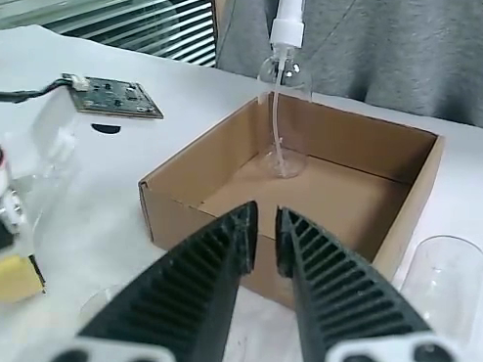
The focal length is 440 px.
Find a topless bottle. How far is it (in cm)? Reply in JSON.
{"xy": [445, 283], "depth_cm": 28.1}
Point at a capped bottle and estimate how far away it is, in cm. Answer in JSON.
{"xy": [283, 107], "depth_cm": 34.7}
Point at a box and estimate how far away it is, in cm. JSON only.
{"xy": [356, 203], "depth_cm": 34.8}
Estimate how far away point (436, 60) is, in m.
0.440
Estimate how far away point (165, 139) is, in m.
0.426
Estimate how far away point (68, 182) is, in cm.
35.9
